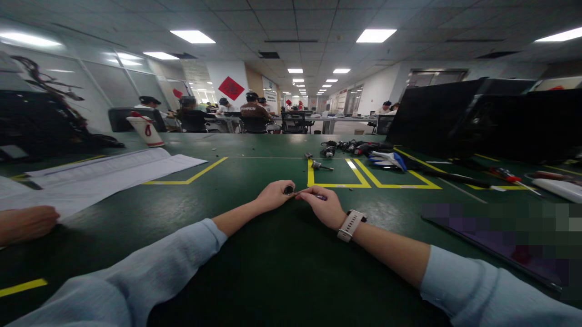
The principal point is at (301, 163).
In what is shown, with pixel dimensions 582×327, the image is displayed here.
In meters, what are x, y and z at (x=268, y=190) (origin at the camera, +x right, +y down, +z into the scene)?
(-0.076, 0.084, 0.327)

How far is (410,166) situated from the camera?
587 mm

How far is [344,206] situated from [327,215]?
120 mm

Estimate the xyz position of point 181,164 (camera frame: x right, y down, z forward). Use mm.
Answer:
(-496, 12, 587)

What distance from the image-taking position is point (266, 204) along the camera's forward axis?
0.999ft

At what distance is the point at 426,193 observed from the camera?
40.9cm

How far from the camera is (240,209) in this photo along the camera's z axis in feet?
0.907

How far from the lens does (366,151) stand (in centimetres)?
73.5

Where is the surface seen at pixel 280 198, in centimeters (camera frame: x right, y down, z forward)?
(-4.8, 11.1, 32.8)

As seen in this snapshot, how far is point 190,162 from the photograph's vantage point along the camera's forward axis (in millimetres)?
610

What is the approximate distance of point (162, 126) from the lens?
2161 millimetres

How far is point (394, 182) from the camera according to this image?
1.523 feet

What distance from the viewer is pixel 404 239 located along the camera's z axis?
20.6 cm
